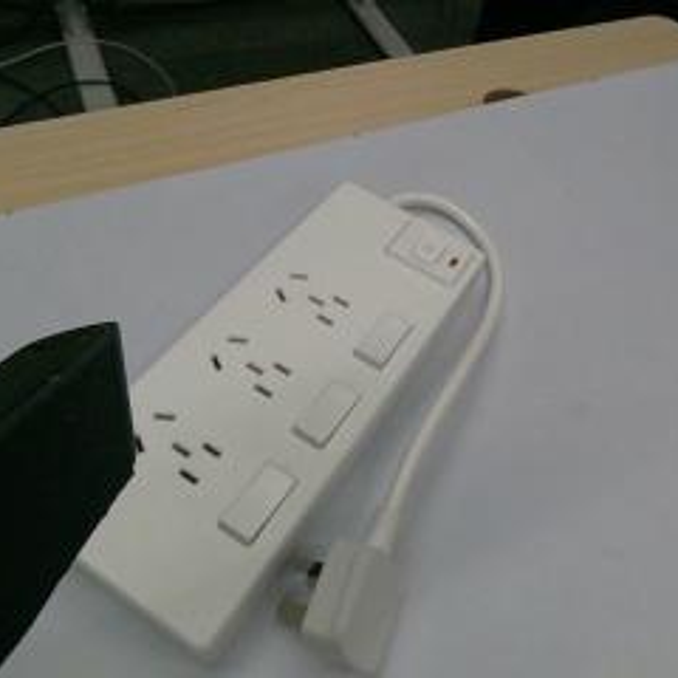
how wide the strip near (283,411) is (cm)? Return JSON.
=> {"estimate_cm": 8.6}
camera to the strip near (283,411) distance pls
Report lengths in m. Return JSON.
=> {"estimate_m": 0.242}
